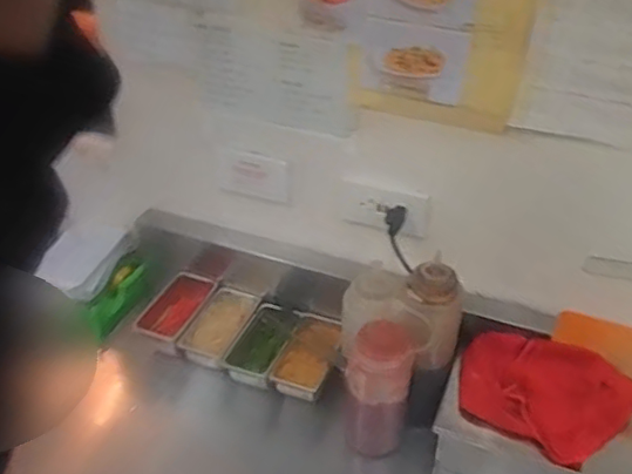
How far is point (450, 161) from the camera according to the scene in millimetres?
854

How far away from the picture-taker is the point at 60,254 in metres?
1.096

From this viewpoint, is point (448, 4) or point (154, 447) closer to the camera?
point (448, 4)

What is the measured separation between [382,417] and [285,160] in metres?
0.365

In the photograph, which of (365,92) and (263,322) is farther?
(263,322)

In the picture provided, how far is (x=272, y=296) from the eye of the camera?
1.045 m

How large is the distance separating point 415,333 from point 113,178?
1.801 ft

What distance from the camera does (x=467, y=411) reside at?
858 mm

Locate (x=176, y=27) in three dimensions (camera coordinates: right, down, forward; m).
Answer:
(-0.179, -0.270, 0.876)

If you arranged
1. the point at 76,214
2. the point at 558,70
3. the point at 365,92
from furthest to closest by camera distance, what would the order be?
the point at 76,214
the point at 365,92
the point at 558,70

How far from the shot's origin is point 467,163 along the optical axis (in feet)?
2.779

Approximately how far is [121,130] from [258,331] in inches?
14.27

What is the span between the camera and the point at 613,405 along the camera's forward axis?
820 mm

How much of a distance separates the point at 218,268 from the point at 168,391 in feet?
0.671

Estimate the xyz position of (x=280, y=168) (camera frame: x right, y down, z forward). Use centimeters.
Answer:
(-4.9, -9.5, 93.7)

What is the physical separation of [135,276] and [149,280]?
2.4 cm

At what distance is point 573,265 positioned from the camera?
0.860 metres

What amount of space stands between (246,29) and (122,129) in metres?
0.286

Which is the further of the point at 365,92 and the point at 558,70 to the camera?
the point at 365,92

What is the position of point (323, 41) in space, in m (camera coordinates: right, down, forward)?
(0.009, -0.237, 0.816)

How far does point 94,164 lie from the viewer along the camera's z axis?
1063 mm

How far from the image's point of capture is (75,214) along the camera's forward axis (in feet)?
3.562

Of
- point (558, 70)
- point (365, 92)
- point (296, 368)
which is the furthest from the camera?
point (296, 368)
